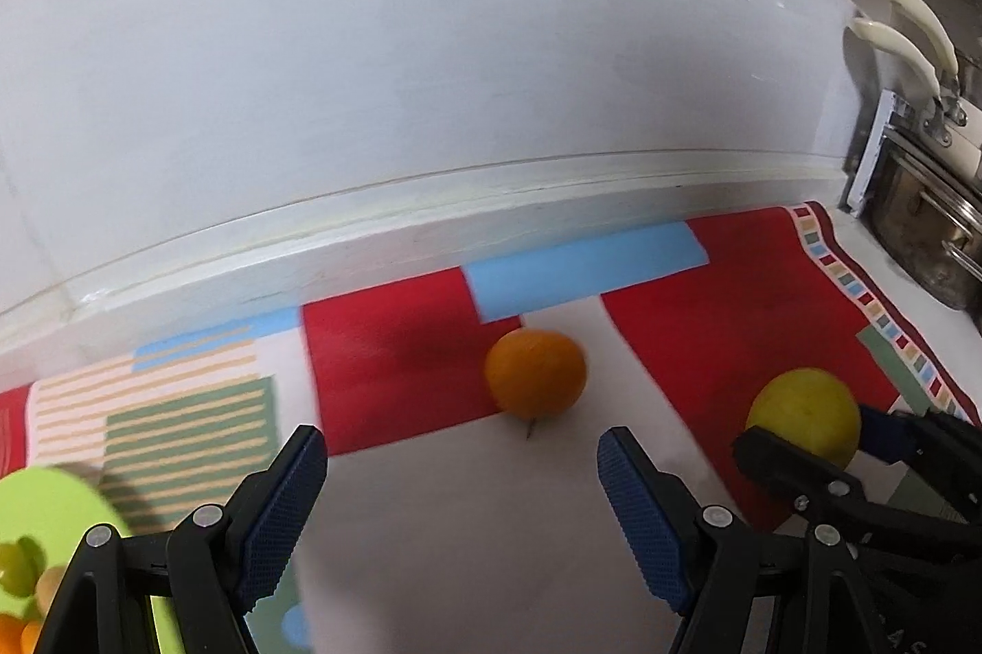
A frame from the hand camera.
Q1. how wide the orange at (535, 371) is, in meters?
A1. Best guess: 0.040 meters.

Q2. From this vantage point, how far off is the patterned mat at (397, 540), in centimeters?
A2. The patterned mat at (397, 540) sits about 13.9 centimeters away.

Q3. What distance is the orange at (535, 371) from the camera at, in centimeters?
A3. Maybe 15.6 centimeters.

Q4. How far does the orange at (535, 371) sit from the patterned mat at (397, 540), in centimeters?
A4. About 8.2 centimeters apart.

